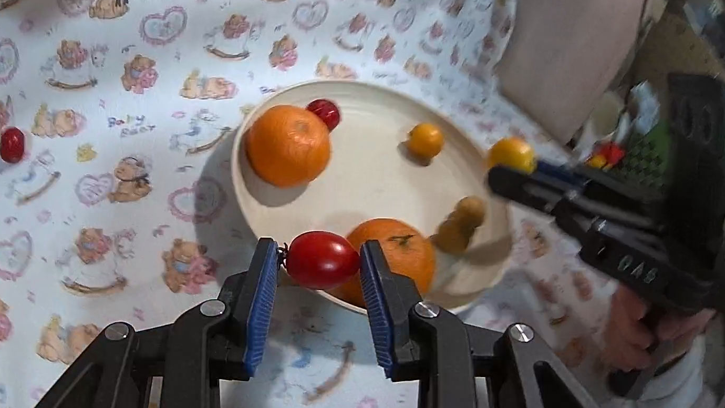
> From this photo, how wide is the large orange @ (289, 144)? Give it in m.
0.048m
> what depth is the large orange @ (289, 144) at
Give it in m.
0.176m
> Of the cream plate and the red tomato @ (323, 260), which sits deeper in the scene?
The cream plate
